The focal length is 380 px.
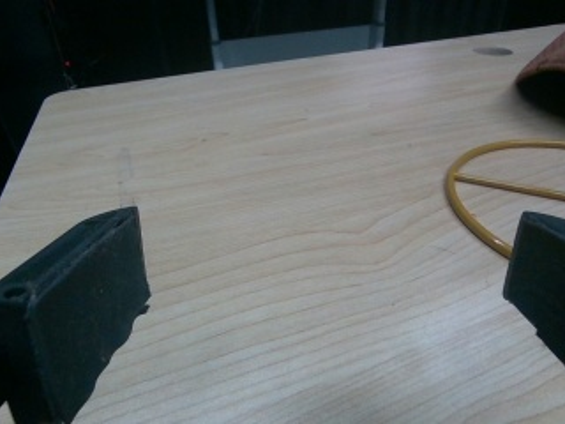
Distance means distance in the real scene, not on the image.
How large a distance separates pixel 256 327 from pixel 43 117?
346mm

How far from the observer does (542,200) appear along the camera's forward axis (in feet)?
0.741

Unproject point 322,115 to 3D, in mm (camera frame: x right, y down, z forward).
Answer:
(36, -87, 347)

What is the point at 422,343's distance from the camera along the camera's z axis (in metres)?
0.150

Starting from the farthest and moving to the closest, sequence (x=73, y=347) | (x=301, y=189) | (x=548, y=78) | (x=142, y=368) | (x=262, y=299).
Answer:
(x=548, y=78), (x=301, y=189), (x=262, y=299), (x=142, y=368), (x=73, y=347)

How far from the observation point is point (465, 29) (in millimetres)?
2423

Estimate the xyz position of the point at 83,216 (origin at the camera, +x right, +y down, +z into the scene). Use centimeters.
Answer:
(-12.1, 0.3, 23.6)

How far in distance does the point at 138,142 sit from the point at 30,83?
3.871 feet

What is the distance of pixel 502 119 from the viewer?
323 mm

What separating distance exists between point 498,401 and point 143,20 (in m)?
1.633

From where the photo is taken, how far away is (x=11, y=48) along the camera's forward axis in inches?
45.02

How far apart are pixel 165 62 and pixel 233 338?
154.0cm

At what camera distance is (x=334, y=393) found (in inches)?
5.33

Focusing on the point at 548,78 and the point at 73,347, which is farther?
the point at 548,78

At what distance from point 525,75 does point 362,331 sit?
331mm

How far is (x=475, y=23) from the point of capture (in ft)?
7.949

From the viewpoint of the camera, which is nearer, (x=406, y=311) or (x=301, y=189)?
(x=406, y=311)

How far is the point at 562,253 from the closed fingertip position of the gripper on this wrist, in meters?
0.058

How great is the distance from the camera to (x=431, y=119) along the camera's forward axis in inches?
12.99

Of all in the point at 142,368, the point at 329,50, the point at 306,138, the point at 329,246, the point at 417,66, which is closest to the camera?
the point at 142,368

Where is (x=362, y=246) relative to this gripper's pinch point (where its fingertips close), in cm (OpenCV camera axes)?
(3.0, 1.0, 8.5)

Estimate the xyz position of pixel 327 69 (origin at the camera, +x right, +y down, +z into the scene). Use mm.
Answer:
(55, -174, 469)

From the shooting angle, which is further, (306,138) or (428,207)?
(306,138)

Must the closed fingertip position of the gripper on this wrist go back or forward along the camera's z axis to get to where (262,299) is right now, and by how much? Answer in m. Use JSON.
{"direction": "forward", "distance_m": 0.060}

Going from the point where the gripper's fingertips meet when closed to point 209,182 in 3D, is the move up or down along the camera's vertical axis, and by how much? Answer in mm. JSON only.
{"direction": "up", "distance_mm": 27}

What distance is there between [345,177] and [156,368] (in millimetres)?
164

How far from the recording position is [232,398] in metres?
0.136
